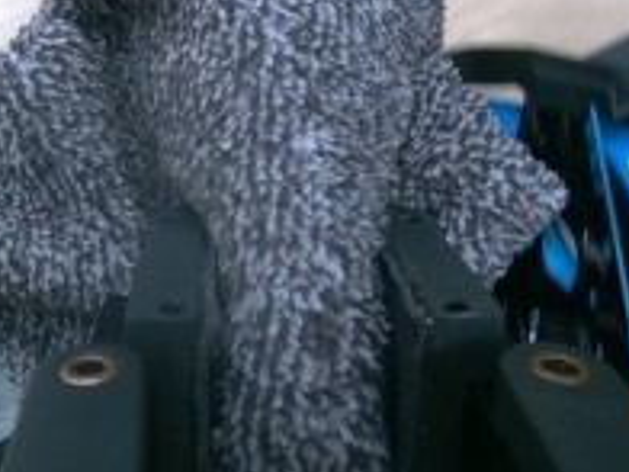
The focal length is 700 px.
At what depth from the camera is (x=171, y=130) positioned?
0.092 metres

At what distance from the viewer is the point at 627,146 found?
0.492ft

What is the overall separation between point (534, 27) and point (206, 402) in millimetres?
167

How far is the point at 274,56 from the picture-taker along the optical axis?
0.087 meters

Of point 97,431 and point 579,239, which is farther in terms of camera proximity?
point 579,239

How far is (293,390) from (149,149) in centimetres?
4.1

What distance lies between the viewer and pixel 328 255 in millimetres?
80

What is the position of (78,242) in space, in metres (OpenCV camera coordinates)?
(-0.034, 0.001, 0.097)

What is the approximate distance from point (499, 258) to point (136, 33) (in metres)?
0.060

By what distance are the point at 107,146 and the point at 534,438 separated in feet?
0.221

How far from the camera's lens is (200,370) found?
74 millimetres

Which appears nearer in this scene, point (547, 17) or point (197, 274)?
point (197, 274)

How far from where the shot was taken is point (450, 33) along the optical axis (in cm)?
19.6

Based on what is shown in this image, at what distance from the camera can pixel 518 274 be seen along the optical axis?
0.391ft

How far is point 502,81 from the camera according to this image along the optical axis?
14.9 cm

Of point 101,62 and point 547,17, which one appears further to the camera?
point 547,17

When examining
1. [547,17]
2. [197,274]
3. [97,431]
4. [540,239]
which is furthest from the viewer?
[547,17]

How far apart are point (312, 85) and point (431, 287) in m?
0.029

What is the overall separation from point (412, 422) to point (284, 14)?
0.051 metres

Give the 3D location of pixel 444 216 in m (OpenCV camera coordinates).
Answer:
(0.018, -0.003, 0.103)

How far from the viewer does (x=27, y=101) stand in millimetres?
94

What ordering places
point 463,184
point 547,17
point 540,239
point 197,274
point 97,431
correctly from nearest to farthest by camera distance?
point 97,431
point 197,274
point 463,184
point 540,239
point 547,17

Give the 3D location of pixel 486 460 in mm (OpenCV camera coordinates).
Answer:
(17, 23, 74)
